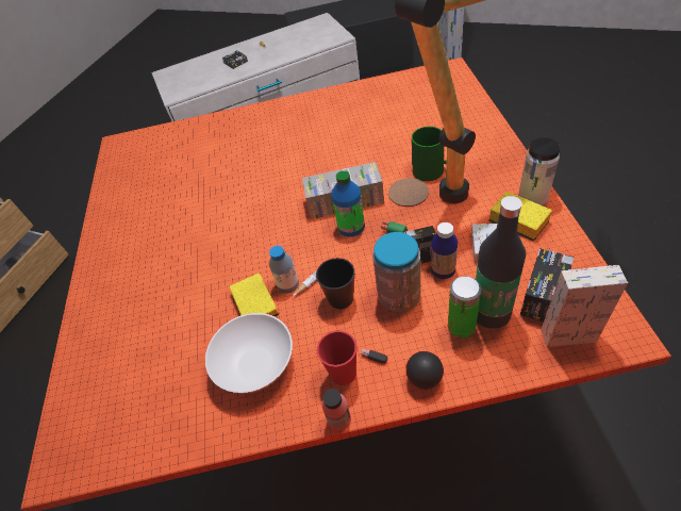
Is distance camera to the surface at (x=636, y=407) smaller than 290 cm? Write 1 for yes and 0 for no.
1

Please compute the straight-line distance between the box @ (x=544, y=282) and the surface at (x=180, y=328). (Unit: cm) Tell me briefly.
~73.8 cm

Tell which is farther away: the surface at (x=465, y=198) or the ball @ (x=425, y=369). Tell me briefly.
The surface at (x=465, y=198), I'd say.

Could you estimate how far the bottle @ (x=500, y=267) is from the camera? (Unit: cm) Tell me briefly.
About 81.2 cm.

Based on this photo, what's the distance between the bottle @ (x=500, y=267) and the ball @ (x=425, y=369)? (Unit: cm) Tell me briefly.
Approximately 21.5 cm.

